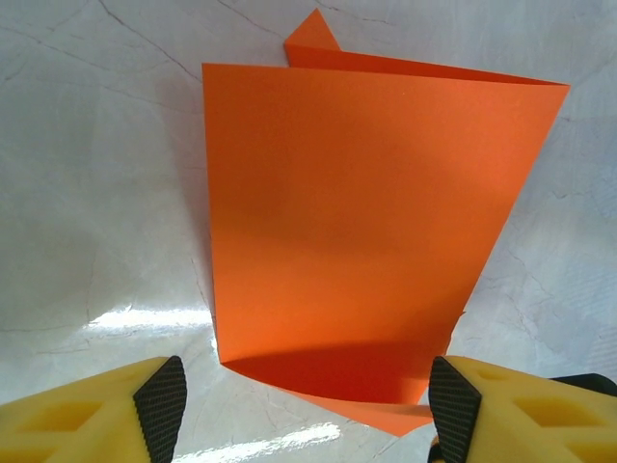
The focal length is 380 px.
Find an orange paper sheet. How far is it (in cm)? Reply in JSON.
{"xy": [367, 176], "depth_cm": 12.0}
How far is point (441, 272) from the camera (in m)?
0.148
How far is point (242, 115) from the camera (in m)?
0.103
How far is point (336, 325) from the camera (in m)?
0.147
